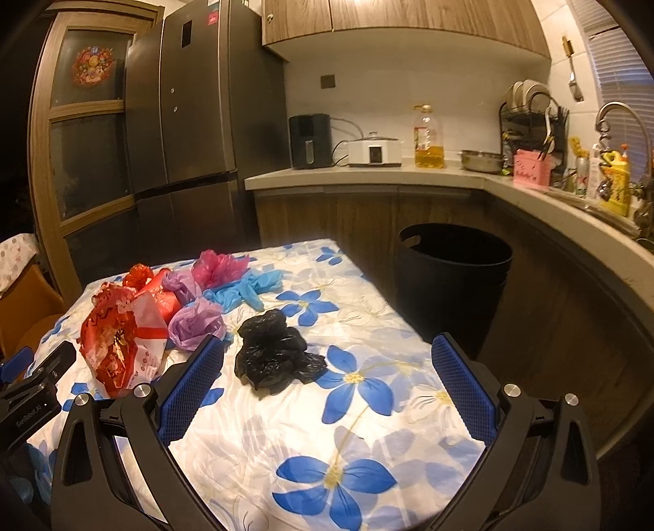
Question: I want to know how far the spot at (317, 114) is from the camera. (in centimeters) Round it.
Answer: Looks like 115 centimeters.

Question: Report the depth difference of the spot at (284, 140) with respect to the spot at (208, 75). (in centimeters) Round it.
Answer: It's 64 centimeters deeper.

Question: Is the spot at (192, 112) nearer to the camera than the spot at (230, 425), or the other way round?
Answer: The spot at (230, 425).

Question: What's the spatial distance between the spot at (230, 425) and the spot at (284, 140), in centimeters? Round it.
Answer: It's about 148 centimeters.

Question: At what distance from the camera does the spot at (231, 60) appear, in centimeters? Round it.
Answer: 73 centimeters or so.

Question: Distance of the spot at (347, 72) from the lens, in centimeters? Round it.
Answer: Its depth is about 116 centimeters.

